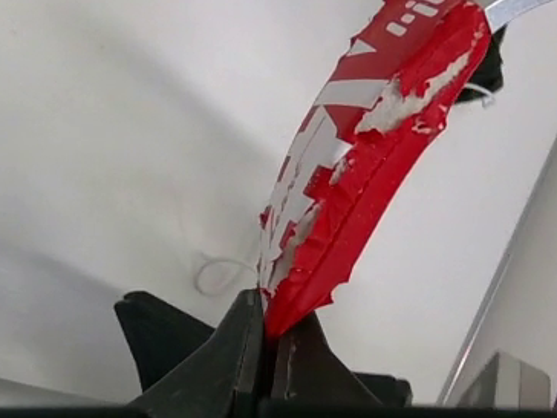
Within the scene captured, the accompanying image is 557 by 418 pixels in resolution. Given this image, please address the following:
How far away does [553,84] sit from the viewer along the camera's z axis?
2.481 feet

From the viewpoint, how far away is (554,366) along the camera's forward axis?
2.541ft

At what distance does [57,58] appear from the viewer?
1.031 ft

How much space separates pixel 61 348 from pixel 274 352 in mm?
281

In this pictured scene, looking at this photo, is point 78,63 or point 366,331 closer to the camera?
point 78,63

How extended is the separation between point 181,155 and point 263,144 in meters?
0.07

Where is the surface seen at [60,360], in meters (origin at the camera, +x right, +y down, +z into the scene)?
(-0.129, 0.090, 0.357)

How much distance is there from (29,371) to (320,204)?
0.30 meters

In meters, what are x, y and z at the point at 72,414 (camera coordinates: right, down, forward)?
(-0.012, 0.012, 0.034)

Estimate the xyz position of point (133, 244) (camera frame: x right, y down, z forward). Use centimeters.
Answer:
(-8.9, 2.2, 37.3)

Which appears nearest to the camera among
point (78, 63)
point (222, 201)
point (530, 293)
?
point (78, 63)

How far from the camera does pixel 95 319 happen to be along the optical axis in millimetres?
367

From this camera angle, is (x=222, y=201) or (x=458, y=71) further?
(x=222, y=201)

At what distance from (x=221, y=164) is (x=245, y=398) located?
1.070 feet

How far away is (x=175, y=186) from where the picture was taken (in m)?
0.38

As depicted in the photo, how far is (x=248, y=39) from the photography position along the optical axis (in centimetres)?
39.8

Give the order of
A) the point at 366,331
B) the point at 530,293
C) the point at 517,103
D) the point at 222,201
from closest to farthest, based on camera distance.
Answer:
the point at 222,201 < the point at 366,331 < the point at 517,103 < the point at 530,293

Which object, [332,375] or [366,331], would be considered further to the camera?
[366,331]

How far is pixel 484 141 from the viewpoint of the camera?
26.05 inches

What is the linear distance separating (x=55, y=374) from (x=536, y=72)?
62.2 centimetres

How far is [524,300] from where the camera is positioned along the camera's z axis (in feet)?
2.75

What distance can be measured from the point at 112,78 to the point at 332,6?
0.18 metres

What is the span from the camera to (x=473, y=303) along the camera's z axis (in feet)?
2.47
